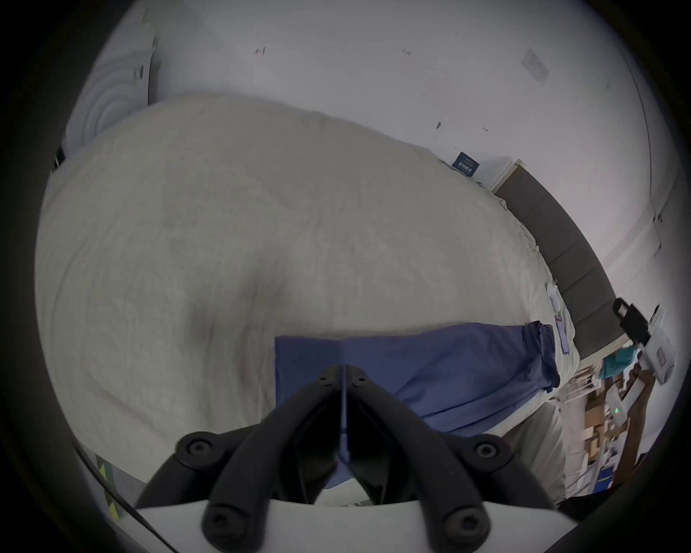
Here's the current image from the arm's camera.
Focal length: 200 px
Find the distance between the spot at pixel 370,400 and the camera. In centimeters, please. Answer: 7.3 centimeters
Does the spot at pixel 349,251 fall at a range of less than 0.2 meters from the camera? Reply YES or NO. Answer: NO
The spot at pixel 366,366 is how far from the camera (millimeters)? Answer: 176 millimeters
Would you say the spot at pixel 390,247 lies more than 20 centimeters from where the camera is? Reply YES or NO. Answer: YES
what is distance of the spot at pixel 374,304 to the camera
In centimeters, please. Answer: 24.9 centimeters
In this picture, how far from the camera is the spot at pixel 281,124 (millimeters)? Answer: 468 millimeters
